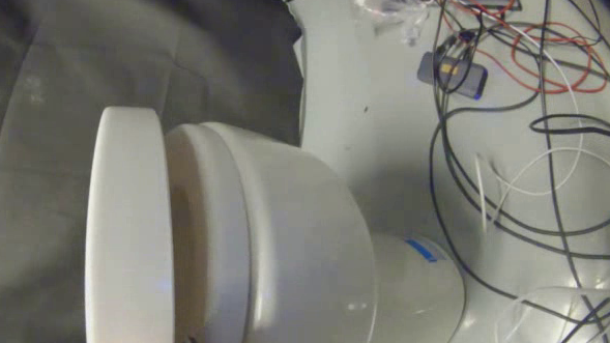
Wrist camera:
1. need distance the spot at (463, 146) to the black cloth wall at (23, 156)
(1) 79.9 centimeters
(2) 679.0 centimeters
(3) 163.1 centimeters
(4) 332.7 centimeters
1
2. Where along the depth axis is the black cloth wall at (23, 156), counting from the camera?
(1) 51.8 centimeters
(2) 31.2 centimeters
1
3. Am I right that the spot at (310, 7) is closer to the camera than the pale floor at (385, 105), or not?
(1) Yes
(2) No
2
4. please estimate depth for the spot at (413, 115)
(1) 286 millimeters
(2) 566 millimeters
2
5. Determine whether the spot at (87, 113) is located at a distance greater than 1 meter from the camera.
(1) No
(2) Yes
1
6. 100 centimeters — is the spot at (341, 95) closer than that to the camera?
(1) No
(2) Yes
2
